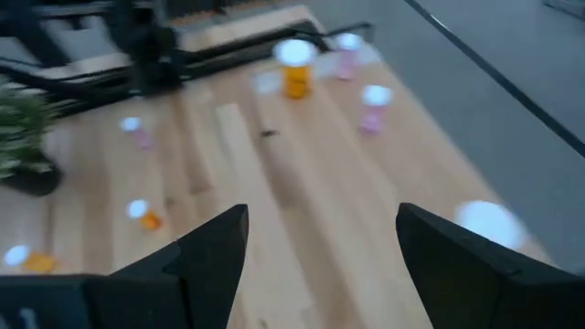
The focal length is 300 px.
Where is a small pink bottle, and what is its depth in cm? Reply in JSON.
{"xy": [348, 39], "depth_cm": 38.7}
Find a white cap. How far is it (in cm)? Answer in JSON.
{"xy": [484, 217], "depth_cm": 24.5}
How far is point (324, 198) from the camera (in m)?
0.334
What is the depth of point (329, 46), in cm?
68.7
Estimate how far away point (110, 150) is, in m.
0.565
